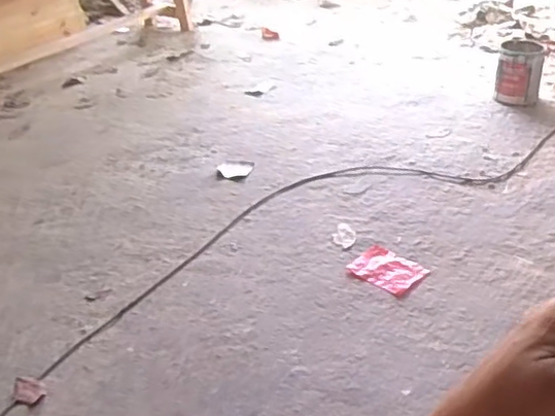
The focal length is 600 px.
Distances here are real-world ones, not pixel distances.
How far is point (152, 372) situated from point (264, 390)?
0.266m

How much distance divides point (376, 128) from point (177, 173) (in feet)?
2.408

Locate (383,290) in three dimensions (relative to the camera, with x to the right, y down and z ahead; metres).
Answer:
(0.268, 0.206, 1.454)

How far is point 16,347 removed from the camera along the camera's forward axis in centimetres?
152.9

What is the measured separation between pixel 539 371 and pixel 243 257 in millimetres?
1457

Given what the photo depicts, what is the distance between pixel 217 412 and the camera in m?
1.207

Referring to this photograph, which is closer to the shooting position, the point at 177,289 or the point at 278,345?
the point at 278,345

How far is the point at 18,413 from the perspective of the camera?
1.327 m

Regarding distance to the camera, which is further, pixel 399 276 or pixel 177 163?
pixel 177 163

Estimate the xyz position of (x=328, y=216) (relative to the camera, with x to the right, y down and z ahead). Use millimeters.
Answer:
(162, 29, 1783)

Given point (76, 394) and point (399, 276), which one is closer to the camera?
point (76, 394)

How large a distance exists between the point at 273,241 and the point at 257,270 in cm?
13.3

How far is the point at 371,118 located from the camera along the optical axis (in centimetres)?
234.8

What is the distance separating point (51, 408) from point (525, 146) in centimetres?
165.2

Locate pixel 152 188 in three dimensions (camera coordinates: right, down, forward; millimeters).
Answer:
(-390, -53, 2117)

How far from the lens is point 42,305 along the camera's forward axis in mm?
1676

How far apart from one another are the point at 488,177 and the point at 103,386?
50.65 inches

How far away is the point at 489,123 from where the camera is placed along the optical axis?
7.374ft

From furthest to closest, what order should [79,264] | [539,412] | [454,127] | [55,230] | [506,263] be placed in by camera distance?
[454,127]
[55,230]
[79,264]
[506,263]
[539,412]

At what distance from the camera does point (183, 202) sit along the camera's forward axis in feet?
6.452

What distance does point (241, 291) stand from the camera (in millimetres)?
1533

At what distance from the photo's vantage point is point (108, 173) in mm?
2294

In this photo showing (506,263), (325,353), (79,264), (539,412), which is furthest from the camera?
(79,264)
